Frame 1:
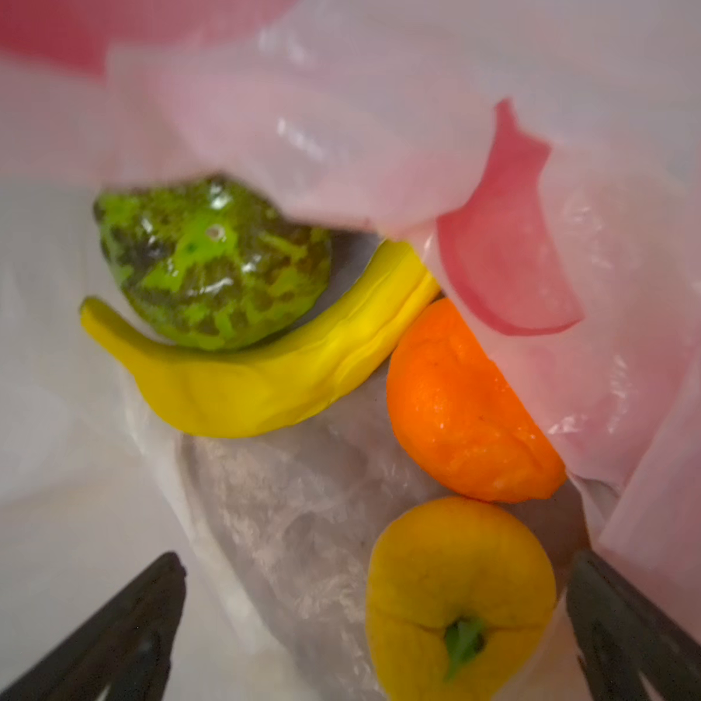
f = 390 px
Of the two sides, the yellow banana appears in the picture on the left.
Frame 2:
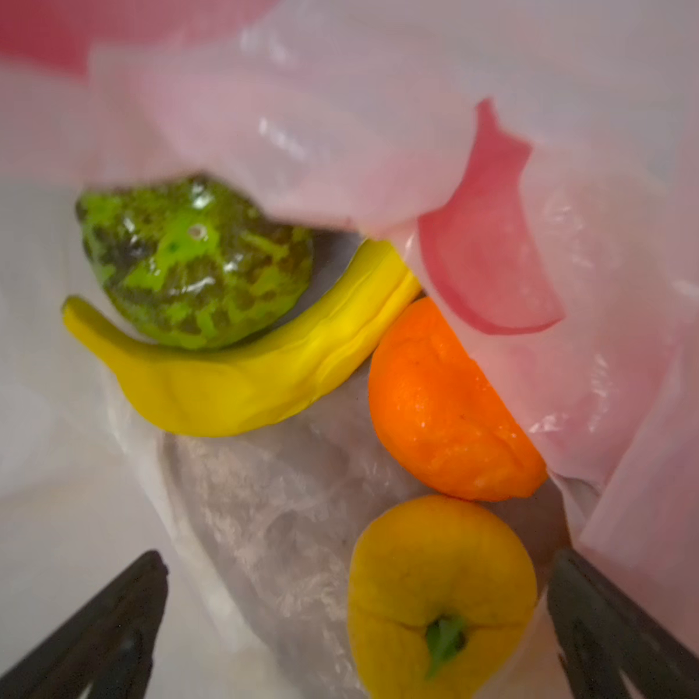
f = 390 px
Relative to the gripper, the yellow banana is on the left.
